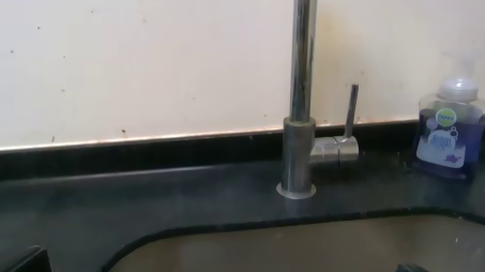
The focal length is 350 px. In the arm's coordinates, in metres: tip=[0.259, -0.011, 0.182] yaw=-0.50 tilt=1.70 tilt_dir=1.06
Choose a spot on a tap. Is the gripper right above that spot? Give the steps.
Tap: at (303, 73)
Where the gripper would land: below the picture
Offset right in the picture ≈ 0.061 m
Offset up in the picture ≈ 0.282 m
Picture right, in the arm's axes = (cos(yaw), sin(yaw)) = (cos(-0.50), sin(-0.50)) = (0.878, -0.479)
Picture up, in the arm's axes = (-sin(yaw), cos(yaw)) = (0.479, 0.878)
Move = offset right × picture right + offset up × picture up = 0.061 × (0.878, -0.479) + 0.282 × (0.479, 0.878) = (0.189, 0.218) m
Target = tip + move = (0.259, -0.011) + (0.189, 0.218) = (0.448, 0.207) m
Distance to move = √(0.189² + 0.218²) = 0.289 m
Lined up (within 0.02 m)? 0.289 ≥ 0.02, so no
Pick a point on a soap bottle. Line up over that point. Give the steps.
Soap bottle: at (452, 126)
Where the gripper would land: below the picture
Offset right in the picture ≈ 0.226 m
Offset up in the picture ≈ 0.297 m
Picture right, in the arm's axes = (cos(yaw), sin(yaw)) = (cos(-0.50), sin(-0.50)) = (0.878, -0.479)
Picture up, in the arm's axes = (-sin(yaw), cos(yaw)) = (0.479, 0.878)
Move = offset right × picture right + offset up × picture up = 0.226 × (0.878, -0.479) + 0.297 × (0.479, 0.878) = (0.341, 0.153) m
Target = tip + move = (0.259, -0.011) + (0.341, 0.153) = (0.600, 0.142) m
Distance to move = √(0.341² + 0.153²) = 0.374 m
Lined up before moving (within 0.02 m)? 0.374 ≥ 0.02, so no
